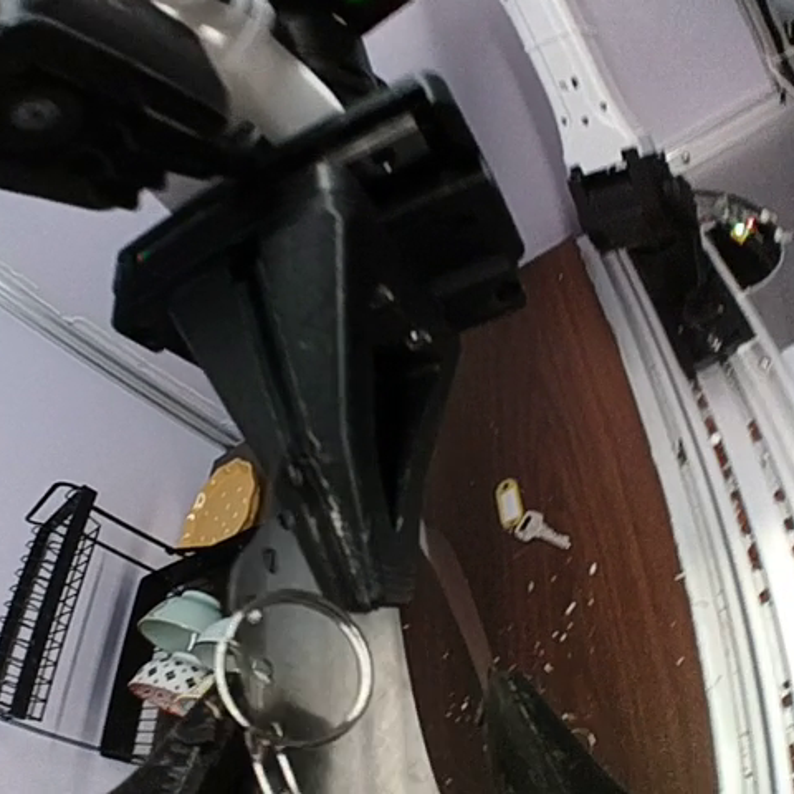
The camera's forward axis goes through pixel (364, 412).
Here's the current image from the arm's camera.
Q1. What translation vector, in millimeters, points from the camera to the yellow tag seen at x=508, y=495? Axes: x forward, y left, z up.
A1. (472, -125, -72)

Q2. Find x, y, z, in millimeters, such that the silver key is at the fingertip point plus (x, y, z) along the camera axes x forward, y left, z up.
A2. (339, -137, -42)

